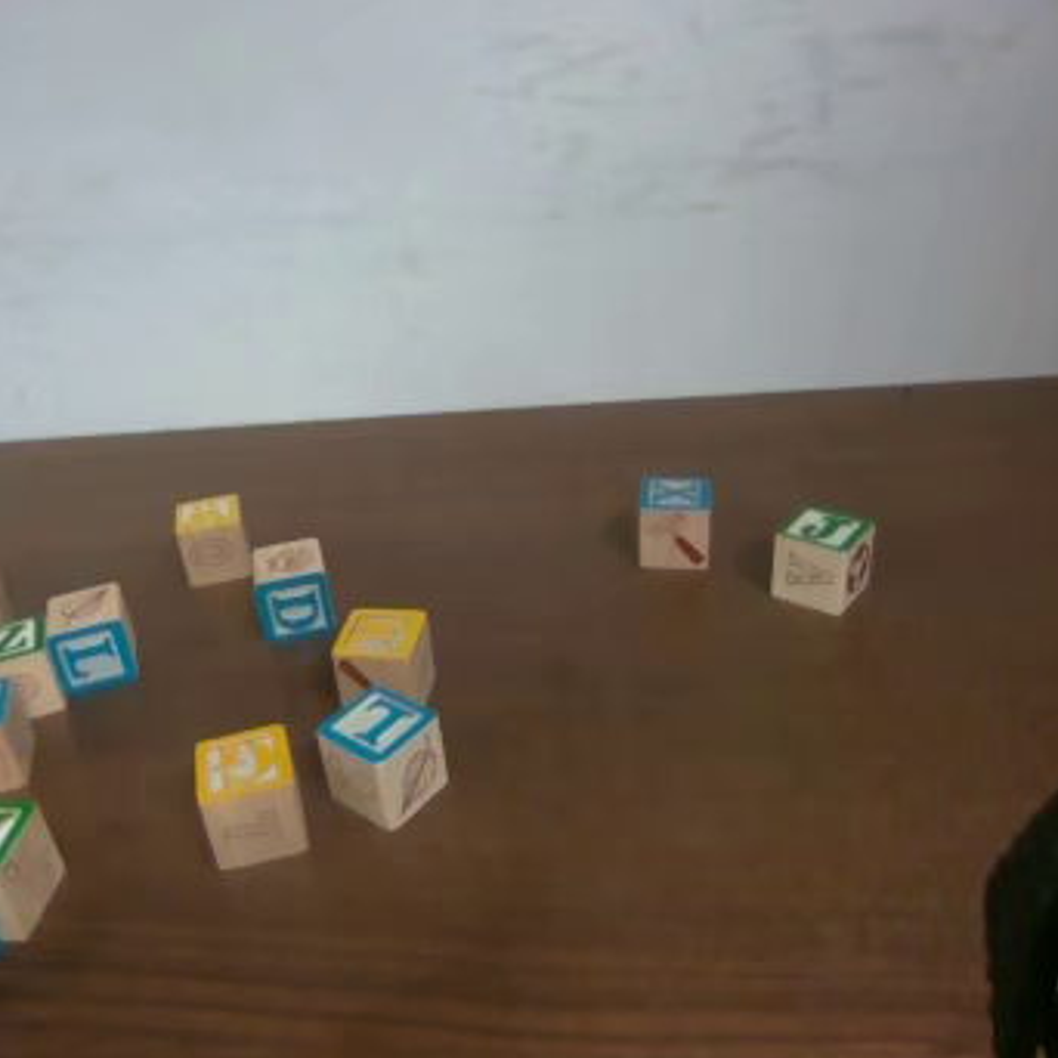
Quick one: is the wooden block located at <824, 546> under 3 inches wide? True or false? True
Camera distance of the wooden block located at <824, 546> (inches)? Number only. 15.8
